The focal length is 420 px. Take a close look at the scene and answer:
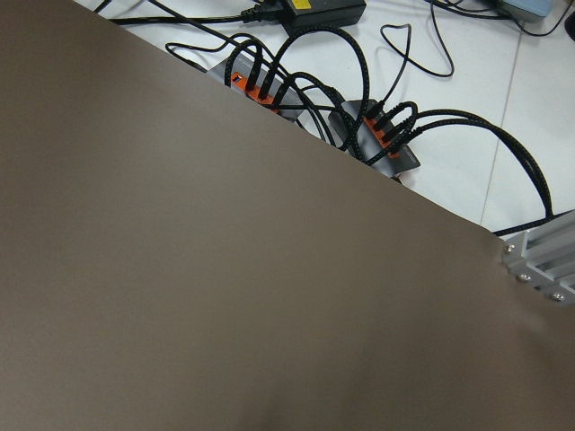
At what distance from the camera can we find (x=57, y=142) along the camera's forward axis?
285 millimetres

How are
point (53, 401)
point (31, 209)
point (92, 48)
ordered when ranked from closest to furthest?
point (53, 401), point (31, 209), point (92, 48)

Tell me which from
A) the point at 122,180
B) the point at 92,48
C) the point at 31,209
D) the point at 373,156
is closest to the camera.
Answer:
the point at 31,209

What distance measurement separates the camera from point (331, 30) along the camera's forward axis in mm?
338

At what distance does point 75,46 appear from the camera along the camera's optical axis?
0.320 metres

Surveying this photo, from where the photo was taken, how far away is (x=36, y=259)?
251 millimetres

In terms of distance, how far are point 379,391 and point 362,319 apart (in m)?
0.048

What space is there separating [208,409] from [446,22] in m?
0.594

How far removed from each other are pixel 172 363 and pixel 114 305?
5.0cm

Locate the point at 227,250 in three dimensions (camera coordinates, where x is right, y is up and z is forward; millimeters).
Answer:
(-42, -23, 288)

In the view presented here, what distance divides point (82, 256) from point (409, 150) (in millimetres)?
339

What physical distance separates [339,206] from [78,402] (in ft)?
0.707

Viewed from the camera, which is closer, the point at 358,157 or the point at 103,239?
the point at 103,239

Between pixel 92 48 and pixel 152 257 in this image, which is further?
pixel 92 48

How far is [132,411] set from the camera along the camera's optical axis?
0.233 meters

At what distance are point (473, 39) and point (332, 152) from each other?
0.398m

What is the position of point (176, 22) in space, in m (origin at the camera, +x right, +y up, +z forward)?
(-0.121, 0.213, 0.455)

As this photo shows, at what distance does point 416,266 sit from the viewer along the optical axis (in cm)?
32.8

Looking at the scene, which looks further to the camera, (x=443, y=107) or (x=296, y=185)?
(x=443, y=107)

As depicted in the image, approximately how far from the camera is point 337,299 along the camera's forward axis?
29.7 centimetres

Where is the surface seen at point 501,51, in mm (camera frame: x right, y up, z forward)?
(313, 244, 610)

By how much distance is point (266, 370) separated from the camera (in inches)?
10.36

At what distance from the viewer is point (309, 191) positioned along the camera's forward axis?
1.075 feet
